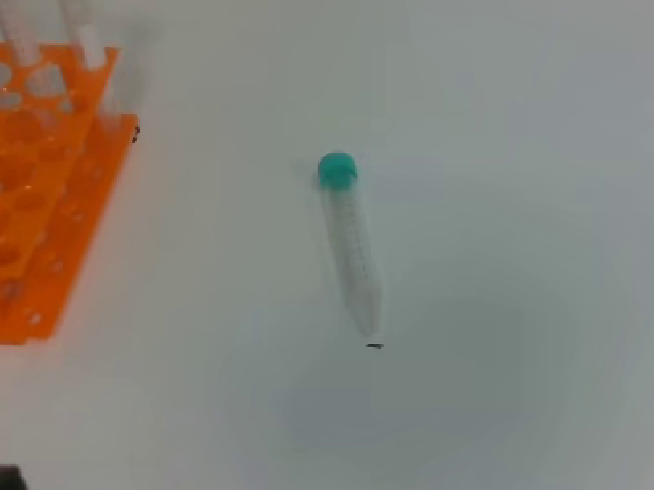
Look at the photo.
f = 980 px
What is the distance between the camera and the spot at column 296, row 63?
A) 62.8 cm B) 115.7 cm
A
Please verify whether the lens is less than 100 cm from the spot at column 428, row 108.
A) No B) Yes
B
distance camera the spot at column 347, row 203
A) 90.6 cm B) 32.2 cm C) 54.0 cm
C
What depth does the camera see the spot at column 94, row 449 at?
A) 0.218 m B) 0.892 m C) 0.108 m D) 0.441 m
D
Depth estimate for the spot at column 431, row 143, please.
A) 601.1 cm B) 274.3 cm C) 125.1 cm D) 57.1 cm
D
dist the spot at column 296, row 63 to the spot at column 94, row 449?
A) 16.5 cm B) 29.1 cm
B
